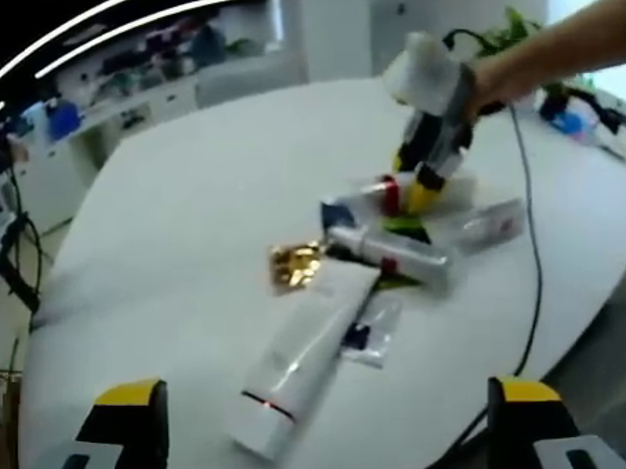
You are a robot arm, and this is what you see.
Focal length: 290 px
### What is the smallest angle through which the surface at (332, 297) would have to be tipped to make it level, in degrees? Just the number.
8

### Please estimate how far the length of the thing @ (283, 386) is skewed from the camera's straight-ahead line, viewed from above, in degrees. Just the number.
33

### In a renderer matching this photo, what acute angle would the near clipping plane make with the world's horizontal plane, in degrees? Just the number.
51

